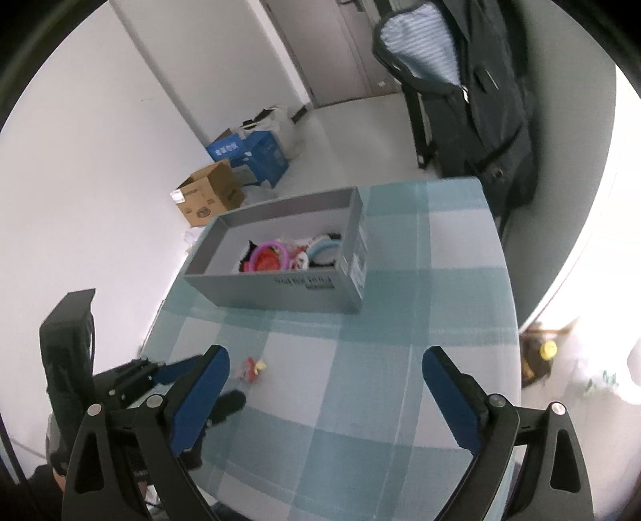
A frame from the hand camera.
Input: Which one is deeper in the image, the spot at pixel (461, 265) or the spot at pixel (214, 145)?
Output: The spot at pixel (214, 145).
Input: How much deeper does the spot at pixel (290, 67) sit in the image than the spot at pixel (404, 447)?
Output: 1.552 meters.
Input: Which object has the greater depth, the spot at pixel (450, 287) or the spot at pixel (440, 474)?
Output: The spot at pixel (450, 287).
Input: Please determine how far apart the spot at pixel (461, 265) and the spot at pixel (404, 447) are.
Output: 0.158 meters.
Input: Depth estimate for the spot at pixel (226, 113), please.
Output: 1.219 meters.
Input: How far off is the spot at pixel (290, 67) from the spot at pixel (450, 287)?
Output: 2.531 meters.
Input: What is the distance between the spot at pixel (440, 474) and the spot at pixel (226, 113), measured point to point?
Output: 1.771 meters.
